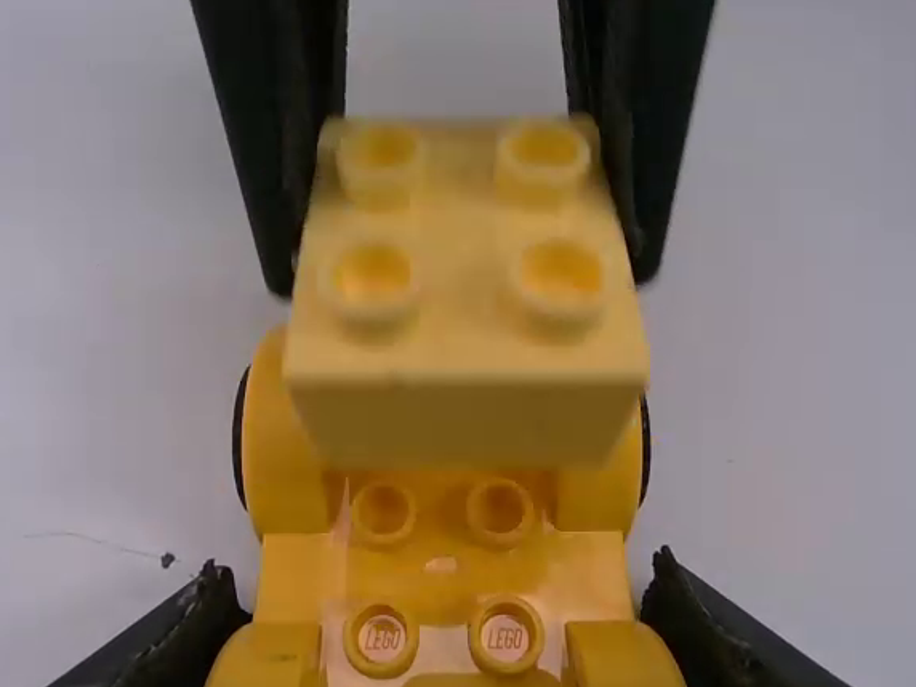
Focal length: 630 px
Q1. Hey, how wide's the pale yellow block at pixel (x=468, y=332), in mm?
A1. about 33 millimeters

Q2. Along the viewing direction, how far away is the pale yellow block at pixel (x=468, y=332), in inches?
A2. about 2.3 inches

